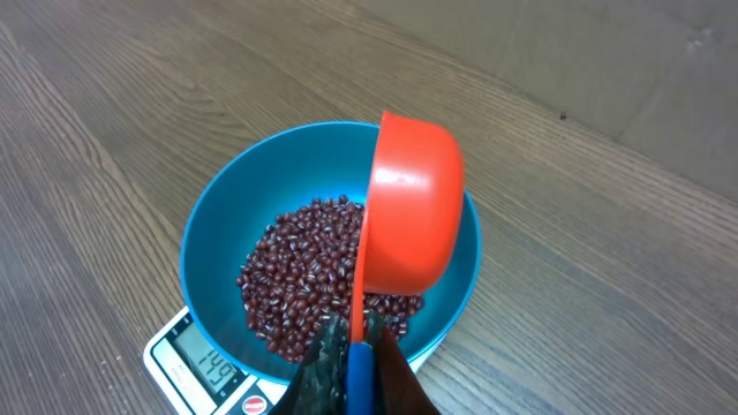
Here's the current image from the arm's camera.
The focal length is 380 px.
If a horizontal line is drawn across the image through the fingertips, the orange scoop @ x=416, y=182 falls above it.
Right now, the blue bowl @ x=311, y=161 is 19 cm from the gripper tips.
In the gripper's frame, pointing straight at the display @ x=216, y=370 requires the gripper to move down.
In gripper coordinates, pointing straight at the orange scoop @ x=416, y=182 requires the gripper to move up.
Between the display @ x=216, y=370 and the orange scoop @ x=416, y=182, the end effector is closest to the orange scoop.
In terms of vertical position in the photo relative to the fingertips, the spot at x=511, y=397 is further down.
